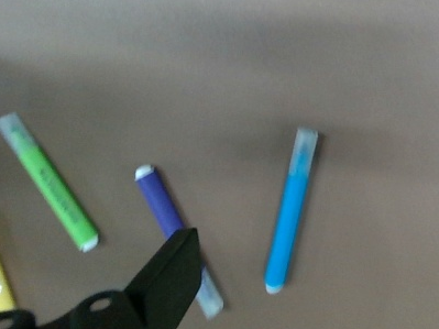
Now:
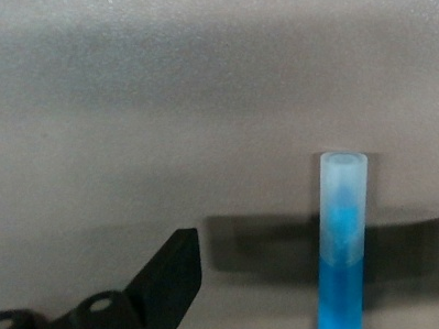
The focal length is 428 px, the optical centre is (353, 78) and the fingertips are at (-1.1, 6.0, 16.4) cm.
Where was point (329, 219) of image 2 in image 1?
[295, 156]
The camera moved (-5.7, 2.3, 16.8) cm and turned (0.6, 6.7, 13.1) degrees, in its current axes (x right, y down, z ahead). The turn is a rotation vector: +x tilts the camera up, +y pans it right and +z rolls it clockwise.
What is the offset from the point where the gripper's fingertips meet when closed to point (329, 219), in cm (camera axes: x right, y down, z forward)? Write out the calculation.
Match in image 1: (295, 156)
Lens distortion: small
With the camera's turn undone = (295, 156) rotated by (-0.6, -6.7, -13.1) degrees = (264, 179)
Shift in x = 264 − 329 = -65 px
Pixels from centre = 264 − 353 = -89 px
Depth = (focal length × move right − pixels from centre × move ahead) ÷ shift = (428 × (-5.7) − (-89) × 16.8) ÷ (-65) = (-2439.6 − (-1495.2)) ÷ (-65) = -944.4 ÷ (-65) = 14.5 cm
Right of the camera = (x − centre x) × depth ÷ focal length = (329 − 353) × 14.5 ÷ 428 = -0.8 cm
Down from the camera = (y − centre y) × depth ÷ focal length = (219 − 78) × 14.5 ÷ 428 = 4.8 cm
Offset = (right, down, depth) − fingertips = (-0.8, 4.8, 14.5) − (-1.1, 6.0, 16.4) = (0.3, -1.2, -1.9) cm
Would the fingertips close on that exact spot? maybe
